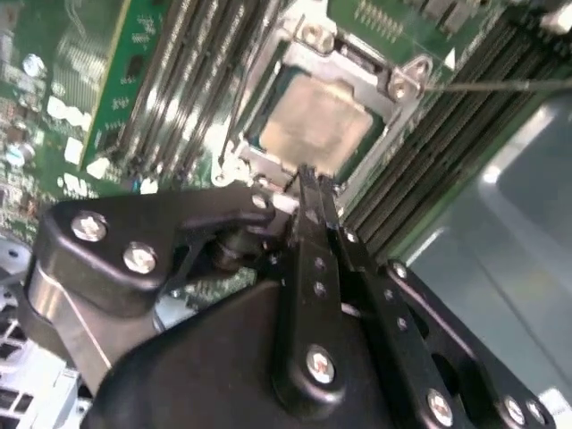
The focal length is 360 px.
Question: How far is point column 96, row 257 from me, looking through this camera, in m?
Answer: 0.064

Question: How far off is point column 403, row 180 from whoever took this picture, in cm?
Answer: 18.8

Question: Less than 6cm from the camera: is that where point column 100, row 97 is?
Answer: Nope.

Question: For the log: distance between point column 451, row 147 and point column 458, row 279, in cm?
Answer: 6.6

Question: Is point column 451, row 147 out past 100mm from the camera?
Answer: Yep.

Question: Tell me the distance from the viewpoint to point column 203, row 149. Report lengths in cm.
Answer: 17.5

